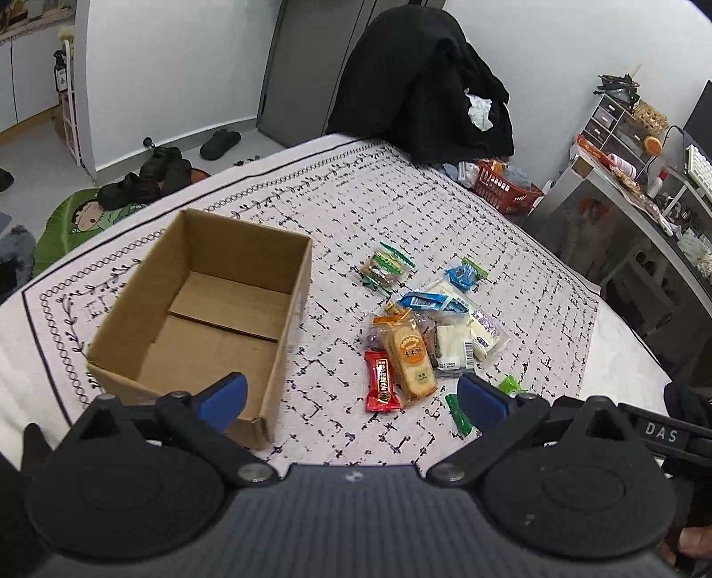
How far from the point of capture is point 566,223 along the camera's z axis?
850 mm

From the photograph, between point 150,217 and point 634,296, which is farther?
point 634,296

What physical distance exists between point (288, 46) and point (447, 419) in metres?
1.613

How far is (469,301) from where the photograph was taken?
41.2cm

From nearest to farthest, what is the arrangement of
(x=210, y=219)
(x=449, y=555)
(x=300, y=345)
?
(x=449, y=555) < (x=210, y=219) < (x=300, y=345)

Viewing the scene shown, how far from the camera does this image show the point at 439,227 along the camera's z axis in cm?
56.1

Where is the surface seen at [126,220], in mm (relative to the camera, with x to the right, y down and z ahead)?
(-327, -110, 387)

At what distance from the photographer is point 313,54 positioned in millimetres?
1156

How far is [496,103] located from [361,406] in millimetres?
842

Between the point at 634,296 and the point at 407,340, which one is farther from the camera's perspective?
the point at 634,296

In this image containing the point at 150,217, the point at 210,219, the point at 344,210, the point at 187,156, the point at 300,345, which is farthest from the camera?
the point at 187,156

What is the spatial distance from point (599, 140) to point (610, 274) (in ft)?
1.333

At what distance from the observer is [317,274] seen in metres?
0.429

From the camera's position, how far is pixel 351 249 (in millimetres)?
471

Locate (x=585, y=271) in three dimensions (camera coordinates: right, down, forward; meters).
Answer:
(0.717, -0.079, 0.836)

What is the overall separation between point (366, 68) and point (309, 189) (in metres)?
0.351

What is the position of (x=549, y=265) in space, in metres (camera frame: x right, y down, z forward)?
(0.399, -0.064, 0.587)

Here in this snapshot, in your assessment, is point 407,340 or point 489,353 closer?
point 407,340

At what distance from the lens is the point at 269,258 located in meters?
0.347

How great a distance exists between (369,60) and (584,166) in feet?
1.687

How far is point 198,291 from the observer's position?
0.357 meters

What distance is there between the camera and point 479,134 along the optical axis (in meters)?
0.722

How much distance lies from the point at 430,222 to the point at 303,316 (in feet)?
1.002
